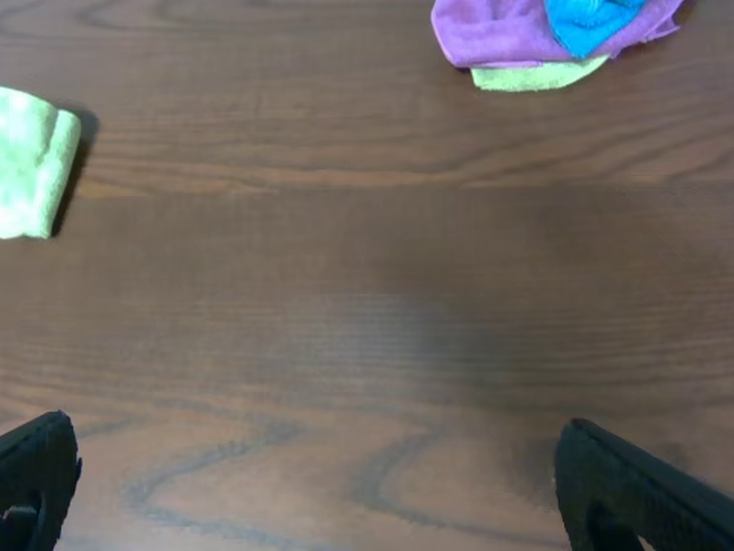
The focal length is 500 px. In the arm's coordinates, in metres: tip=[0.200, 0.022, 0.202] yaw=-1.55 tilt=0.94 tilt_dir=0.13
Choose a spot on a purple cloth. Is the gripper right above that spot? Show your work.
Purple cloth: at (493, 31)
Going straight down, the gripper lands at: (366, 515)
Offset right in the image ≈ 0.117 m
Offset up in the image ≈ 0.339 m
Image right, in the arm's axes = (cos(yaw), sin(yaw)) = (cos(-1.55), sin(-1.55)) = (0.021, -1.000)
Image up, in the arm's axes = (-sin(yaw), cos(yaw)) = (1.000, 0.021)
Move = offset right × image right + offset up × image up = 0.117 × (0.021, -1.000) + 0.339 × (1.000, 0.021) = (0.341, -0.110) m
New position = tip + move = (0.200, 0.022) + (0.341, -0.110) = (0.541, -0.088) m
Distance to move = √(0.341² + (-0.110)²) = 0.358 m
Lined up (within 0.02 m)? 0.358 ≥ 0.02, so no
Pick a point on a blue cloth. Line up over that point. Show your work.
Blue cloth: at (587, 22)
Going straight down, the gripper lands at: (366, 515)
Offset right in the image ≈ 0.179 m
Offset up in the image ≈ 0.320 m
Image right, in the arm's axes = (cos(yaw), sin(yaw)) = (cos(-1.55), sin(-1.55)) = (0.021, -1.000)
Image up, in the arm's axes = (-sin(yaw), cos(yaw)) = (1.000, 0.021)
Move = offset right × image right + offset up × image up = 0.179 × (0.021, -1.000) + 0.320 × (1.000, 0.021) = (0.324, -0.172) m
New position = tip + move = (0.200, 0.022) + (0.324, -0.172) = (0.524, -0.150) m
Distance to move = √(0.324² + (-0.172)²) = 0.367 m
Lined up before the move (within 0.02 m)? 0.367 ≥ 0.02, so no
